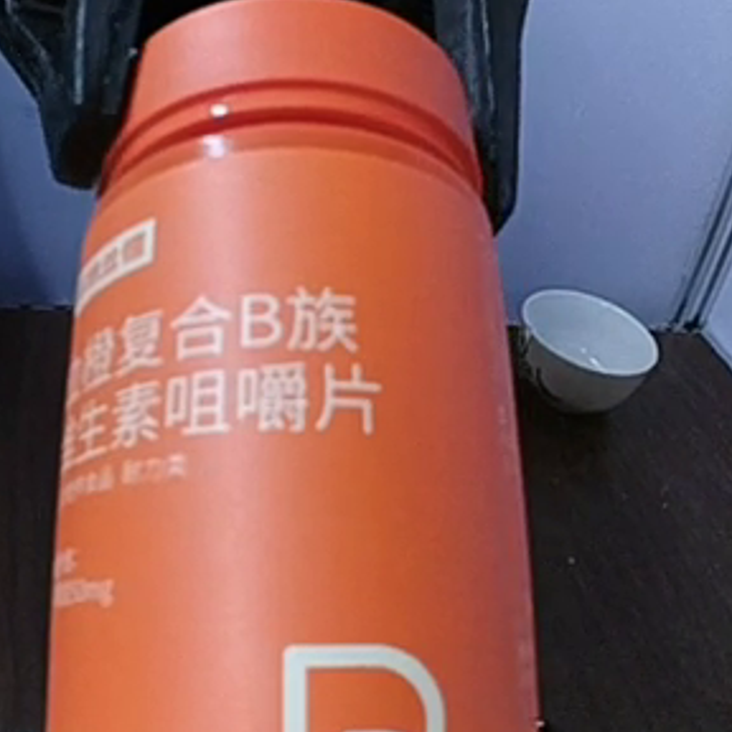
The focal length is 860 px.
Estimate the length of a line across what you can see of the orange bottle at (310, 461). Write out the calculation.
Real size ≈ 4.5 cm
Opposite edges: (64, 461), (517, 461)
Size in the image = 517 − 64 = 453 px
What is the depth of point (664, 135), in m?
0.758
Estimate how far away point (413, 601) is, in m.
0.069
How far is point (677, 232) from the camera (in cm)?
81.9
